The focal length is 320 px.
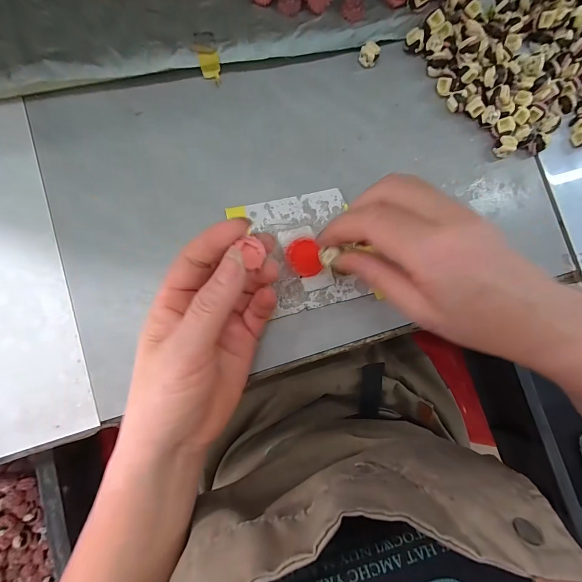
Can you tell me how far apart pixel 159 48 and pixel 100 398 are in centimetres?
25.8

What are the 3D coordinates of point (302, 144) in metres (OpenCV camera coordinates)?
(0.009, -0.119, 0.255)

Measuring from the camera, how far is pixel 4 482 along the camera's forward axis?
0.418 m

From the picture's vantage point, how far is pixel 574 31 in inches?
10.95

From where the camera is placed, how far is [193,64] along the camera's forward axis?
0.798 ft

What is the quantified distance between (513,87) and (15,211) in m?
0.414

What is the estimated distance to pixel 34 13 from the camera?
0.230m

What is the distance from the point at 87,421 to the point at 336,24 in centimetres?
35.5

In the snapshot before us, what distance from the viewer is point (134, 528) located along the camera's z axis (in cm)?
18.6

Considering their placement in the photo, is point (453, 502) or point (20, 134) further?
point (20, 134)

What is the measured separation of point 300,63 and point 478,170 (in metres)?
0.177

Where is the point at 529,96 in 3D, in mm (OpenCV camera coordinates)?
(209, -170, 275)

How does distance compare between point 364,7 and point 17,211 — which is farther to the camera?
point 364,7

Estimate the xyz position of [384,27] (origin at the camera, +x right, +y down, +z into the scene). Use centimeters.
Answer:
(7.8, -22.1, 26.4)

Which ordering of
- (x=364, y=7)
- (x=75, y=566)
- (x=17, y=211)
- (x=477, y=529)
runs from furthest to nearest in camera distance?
(x=364, y=7) > (x=17, y=211) > (x=75, y=566) > (x=477, y=529)

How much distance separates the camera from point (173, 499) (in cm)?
19.5

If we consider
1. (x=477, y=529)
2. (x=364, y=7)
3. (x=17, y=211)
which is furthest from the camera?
(x=364, y=7)

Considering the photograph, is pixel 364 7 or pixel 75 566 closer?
pixel 75 566

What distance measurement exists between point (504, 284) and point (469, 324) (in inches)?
1.04

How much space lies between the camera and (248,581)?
144 mm

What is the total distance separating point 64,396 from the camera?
21.6 cm

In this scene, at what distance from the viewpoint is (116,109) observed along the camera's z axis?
9.49 inches

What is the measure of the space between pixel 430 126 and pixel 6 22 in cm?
33.2
